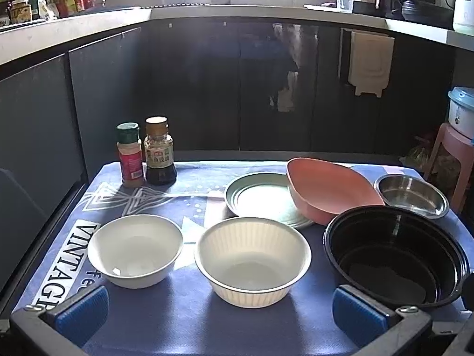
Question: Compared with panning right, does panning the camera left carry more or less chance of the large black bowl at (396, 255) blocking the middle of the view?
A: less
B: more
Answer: A

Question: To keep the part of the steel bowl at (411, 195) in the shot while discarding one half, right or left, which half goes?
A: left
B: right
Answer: A

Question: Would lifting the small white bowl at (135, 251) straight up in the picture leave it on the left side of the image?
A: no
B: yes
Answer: B

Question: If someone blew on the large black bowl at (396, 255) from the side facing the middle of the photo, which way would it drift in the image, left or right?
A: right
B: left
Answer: A

